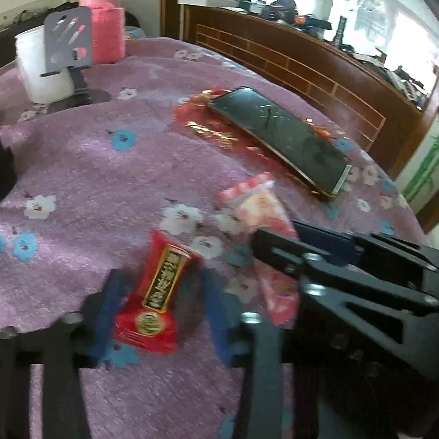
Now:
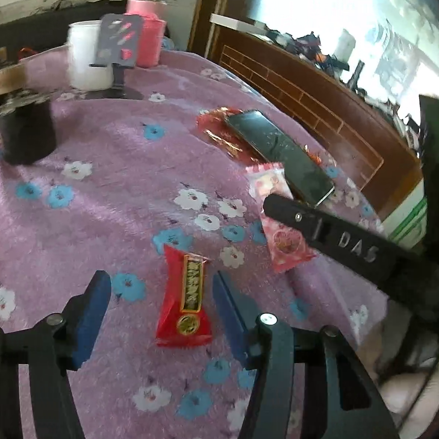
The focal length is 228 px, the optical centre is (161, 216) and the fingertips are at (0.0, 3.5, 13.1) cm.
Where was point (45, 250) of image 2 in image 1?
[19, 316]
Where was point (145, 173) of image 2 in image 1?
[120, 196]
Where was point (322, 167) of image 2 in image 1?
[331, 141]
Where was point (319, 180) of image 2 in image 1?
[330, 159]
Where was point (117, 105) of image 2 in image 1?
[78, 114]
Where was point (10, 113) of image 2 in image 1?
out of view
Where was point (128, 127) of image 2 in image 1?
[93, 140]
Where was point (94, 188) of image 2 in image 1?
[60, 228]
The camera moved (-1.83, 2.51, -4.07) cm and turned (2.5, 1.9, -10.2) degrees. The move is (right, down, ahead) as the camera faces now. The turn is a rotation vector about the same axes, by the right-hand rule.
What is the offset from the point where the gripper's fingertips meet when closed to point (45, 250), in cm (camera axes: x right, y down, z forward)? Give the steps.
In image 1: (19, 316)
Lens distortion: too large to triangulate
Depth by eye: about 14.4 cm
Right of the camera: about -8.2 cm
Down from the camera: about 2.4 cm
Offset = (right, down, depth) - fingertips = (-8.2, 2.4, 14.4) - (0.0, 3.5, 13.1) = (-8.2, -1.1, 1.3) cm
Would the fingertips close on that exact spot? no
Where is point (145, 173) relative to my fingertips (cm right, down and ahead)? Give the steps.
In image 1: (120, 196)
Lens distortion: small
Without the rotation = (120, 196) rotated by (-2.5, -1.9, 10.2) degrees = (116, 198)
Disparity in x = 116 - 145 = -29 px
Pixels from centre = 116 - 161 = -45 px
Depth = (focal length * move right - pixels from centre * move ahead) / disparity = (228 * (-1.83) - (-45) * (-4.07)) / (-29) = (-417.24 - 183.15) / (-29) = -600.39 / (-29) = 20.7 cm
Right of the camera = (x - centre x) * depth / focal length = (145 - 161) * 20.7 / 228 = -1.5 cm
Down from the camera = (y - centre y) * depth / focal length = (173 - 216) * 20.7 / 228 = -3.9 cm
Offset = (right, down, depth) - fingertips = (-1.5, -3.9, 20.7) - (0.0, 3.5, 13.1) = (-1.5, -7.4, 7.6) cm
Would the fingertips close on that exact spot? no
